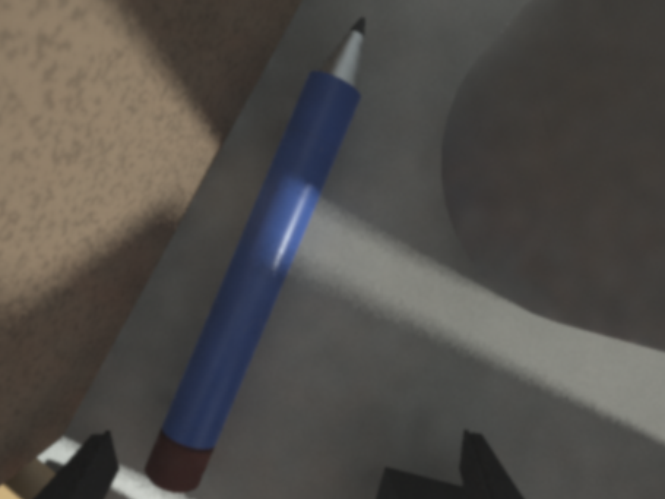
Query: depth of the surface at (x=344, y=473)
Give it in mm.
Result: 111
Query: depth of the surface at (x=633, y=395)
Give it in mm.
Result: 115
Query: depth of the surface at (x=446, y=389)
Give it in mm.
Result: 112
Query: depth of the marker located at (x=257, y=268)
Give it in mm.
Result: 98
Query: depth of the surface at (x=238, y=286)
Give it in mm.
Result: 99
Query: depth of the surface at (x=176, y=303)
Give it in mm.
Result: 109
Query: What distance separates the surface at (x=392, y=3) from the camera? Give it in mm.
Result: 112
